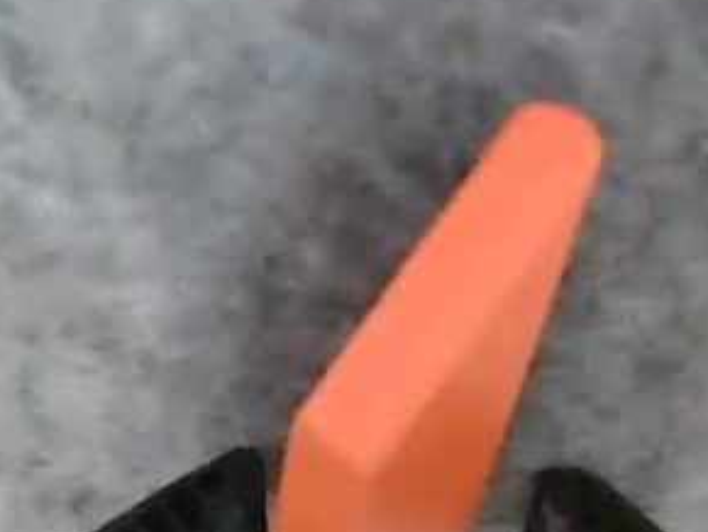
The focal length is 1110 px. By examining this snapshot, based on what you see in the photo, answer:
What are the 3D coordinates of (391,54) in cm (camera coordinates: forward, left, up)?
(9.9, -0.3, 1.9)

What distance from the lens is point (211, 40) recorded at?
0.324ft

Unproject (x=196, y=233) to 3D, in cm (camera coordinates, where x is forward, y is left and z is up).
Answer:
(10.8, 1.5, 0.3)

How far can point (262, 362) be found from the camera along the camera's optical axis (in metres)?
0.116

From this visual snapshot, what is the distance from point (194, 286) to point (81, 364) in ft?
0.053

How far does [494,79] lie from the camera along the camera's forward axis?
10.0cm

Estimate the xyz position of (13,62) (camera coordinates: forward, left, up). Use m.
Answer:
(0.100, 0.031, 0.018)

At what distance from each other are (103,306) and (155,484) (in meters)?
0.023

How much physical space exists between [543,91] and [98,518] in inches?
2.73

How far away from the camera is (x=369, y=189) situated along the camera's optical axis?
10.6cm

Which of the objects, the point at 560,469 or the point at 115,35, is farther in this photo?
the point at 560,469

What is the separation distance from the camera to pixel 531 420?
119 mm

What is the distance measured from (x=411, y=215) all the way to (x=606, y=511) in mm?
36

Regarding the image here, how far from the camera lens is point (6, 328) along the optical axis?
11.4 cm

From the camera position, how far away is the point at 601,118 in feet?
0.334

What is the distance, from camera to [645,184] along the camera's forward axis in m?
0.105

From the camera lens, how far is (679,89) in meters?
0.100

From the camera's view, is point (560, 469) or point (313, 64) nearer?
point (313, 64)

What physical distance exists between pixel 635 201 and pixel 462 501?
0.034 meters

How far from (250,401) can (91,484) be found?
2.2 centimetres
